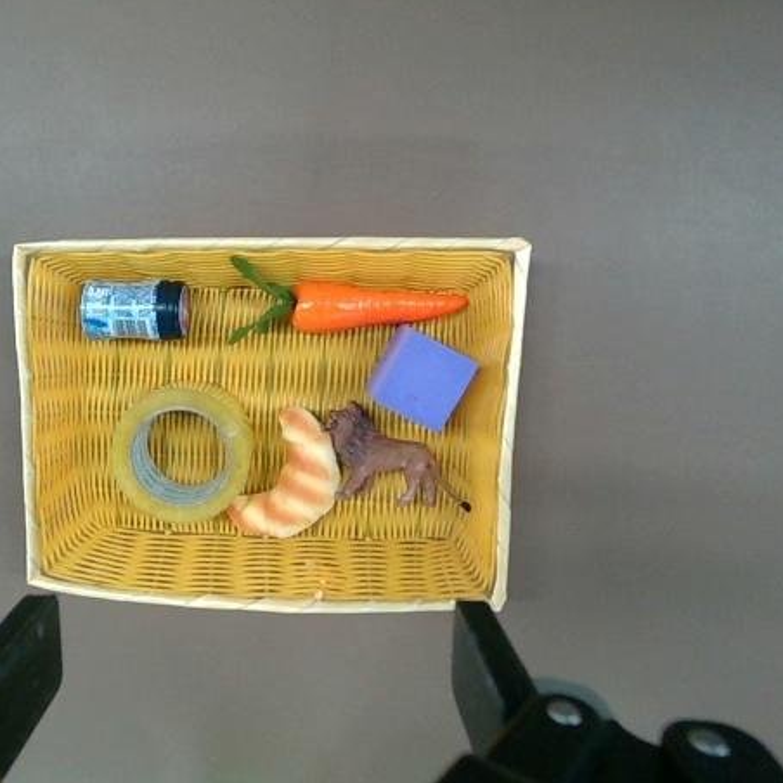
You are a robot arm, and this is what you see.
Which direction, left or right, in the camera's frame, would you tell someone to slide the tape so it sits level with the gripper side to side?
right
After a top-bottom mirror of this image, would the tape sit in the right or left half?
left
